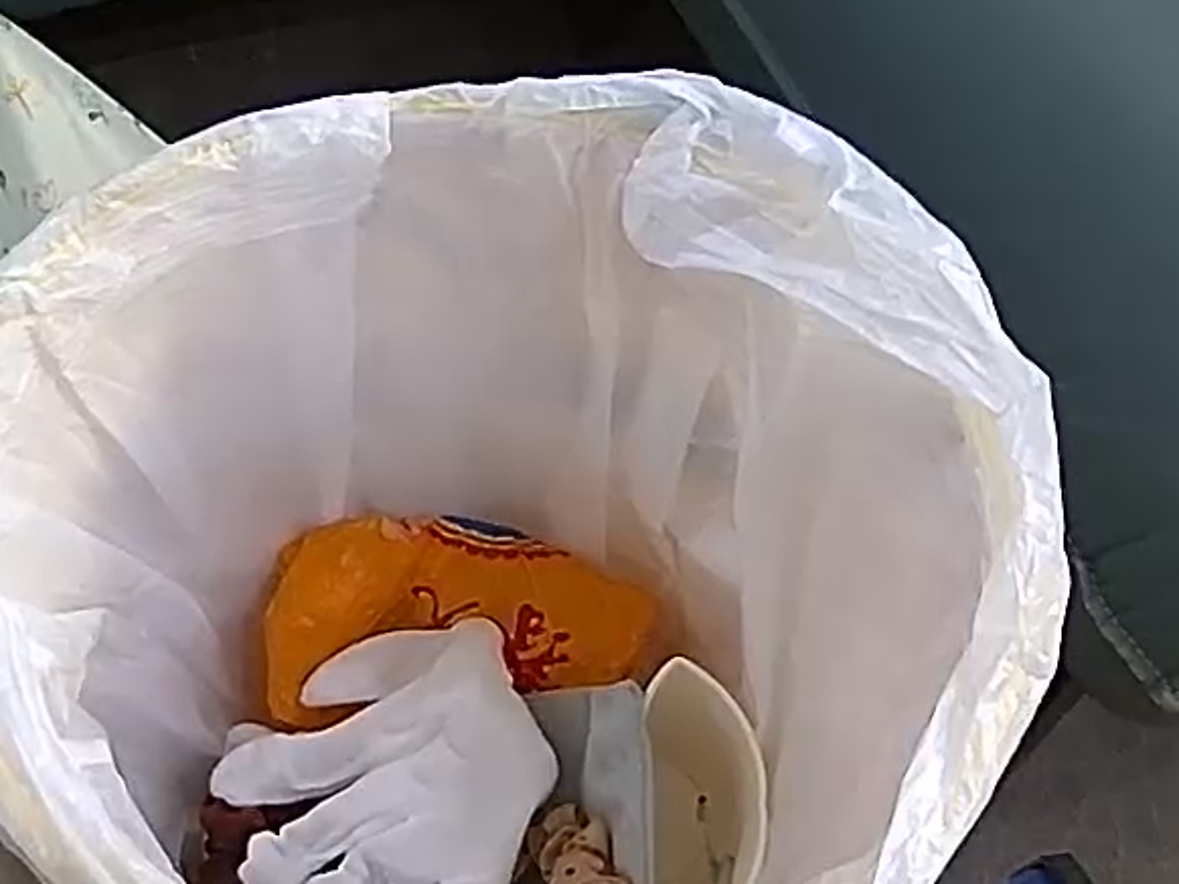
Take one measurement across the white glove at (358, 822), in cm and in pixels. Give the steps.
Actual size ≈ 10.5 cm
Edge pixels: (242, 876), (544, 737)
Size in the image = √((544 - 242)² + (876 - 737)²) = 332 px
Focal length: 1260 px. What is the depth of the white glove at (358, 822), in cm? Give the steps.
Distance from the camera = focal length × actual size / size in the image = 1260 × 10.5 / 332 = 39.8 cm
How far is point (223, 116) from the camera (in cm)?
103.3
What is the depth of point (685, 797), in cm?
38.3
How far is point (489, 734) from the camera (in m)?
0.387
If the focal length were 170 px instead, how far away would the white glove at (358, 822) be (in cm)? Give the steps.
Distance from the camera = focal length × actual size / size in the image = 170 × 10.5 / 332 = 5.4 cm
